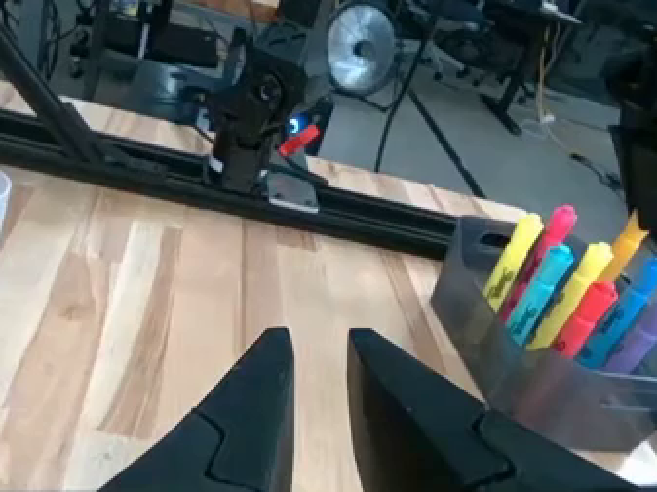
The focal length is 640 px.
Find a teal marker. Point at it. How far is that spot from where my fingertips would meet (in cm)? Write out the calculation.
Where the fingertips would meet: at (334, 361), depth ~ 10.9 cm
Teal marker: at (556, 264), depth ~ 44.7 cm
Forward = object depth - fingertip depth = 44.7 - 10.9 = 33.8 cm
Right of the fingertips ~ 19.0 cm
Down from the fingertips ~ -1.0 cm
Distance = sqrt(forward**2 + right**2 + down**2) = sqrt(33.8**2 + 19.0**2 + (-1.0)**2) = 38.8 cm
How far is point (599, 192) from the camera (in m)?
3.786
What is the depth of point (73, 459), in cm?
34.1
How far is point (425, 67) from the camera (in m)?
4.781
